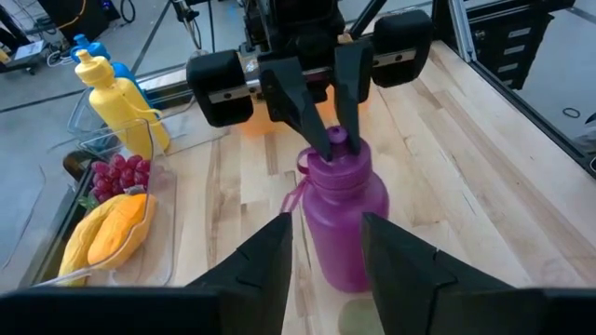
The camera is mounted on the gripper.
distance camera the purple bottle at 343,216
Roughly 0.229 meters
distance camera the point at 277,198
Roughly 0.441 meters
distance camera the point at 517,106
Roughly 0.472 meters
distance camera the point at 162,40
Roughly 3.534 meters
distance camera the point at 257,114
Roughly 0.515 meters
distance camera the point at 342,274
Roughly 0.286 meters
